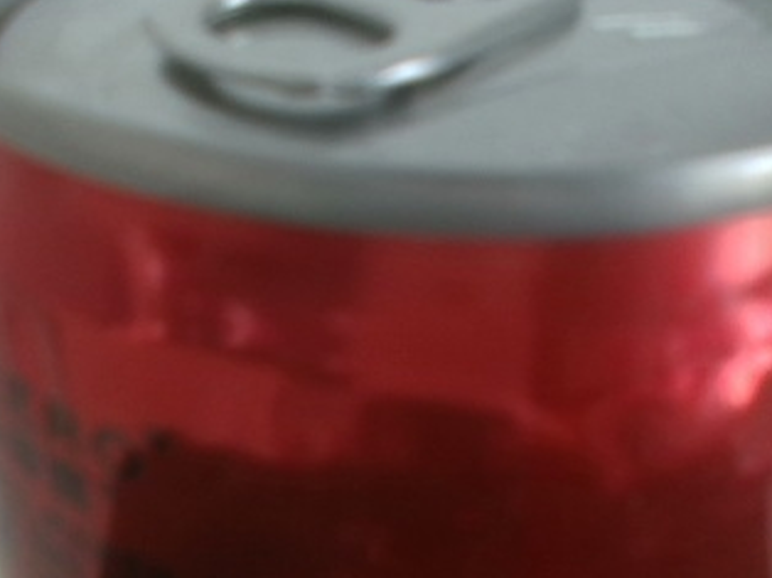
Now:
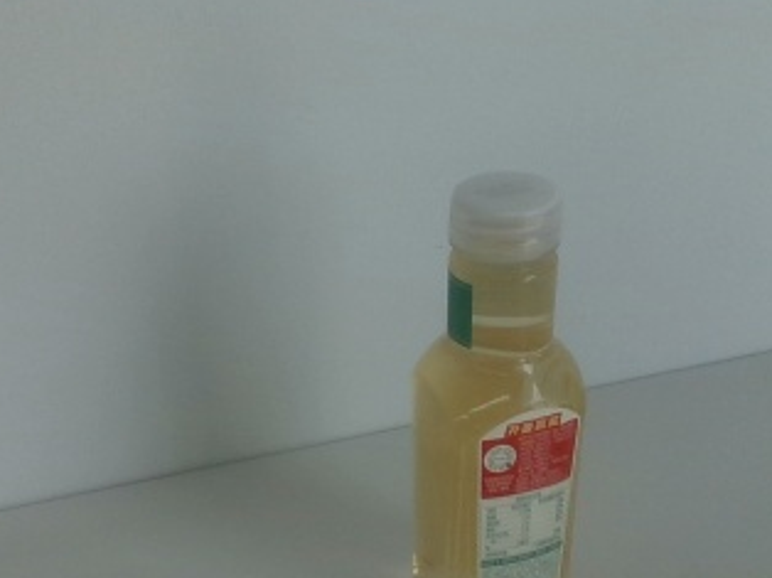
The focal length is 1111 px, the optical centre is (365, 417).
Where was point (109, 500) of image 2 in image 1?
out of view
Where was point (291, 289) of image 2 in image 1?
out of view
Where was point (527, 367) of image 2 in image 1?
out of view
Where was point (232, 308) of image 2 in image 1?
out of view
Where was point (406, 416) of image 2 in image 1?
out of view
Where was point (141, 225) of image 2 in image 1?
out of view
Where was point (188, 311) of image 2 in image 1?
out of view
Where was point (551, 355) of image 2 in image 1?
out of view
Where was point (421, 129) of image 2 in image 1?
out of view
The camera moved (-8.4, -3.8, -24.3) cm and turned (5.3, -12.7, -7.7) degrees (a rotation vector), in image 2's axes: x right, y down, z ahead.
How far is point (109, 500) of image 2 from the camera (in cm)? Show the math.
Same point in image 1: out of view, so can't triangulate
Depth by eye ≈ 57.6 cm
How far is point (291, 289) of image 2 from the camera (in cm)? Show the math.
Same point in image 1: out of view, so can't triangulate
Depth by eye ≈ 56.3 cm
